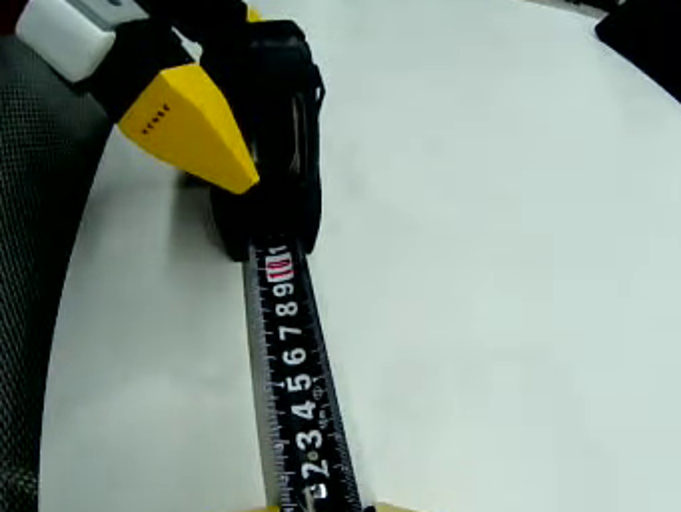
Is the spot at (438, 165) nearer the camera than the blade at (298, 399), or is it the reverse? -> The blade at (298, 399)
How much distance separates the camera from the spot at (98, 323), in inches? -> 6.2 inches
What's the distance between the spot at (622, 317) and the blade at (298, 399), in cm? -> 15.5 centimeters
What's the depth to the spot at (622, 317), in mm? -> 169 millimeters
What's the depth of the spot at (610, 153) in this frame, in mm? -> 257 millimeters
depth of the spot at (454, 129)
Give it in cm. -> 25.3 centimeters
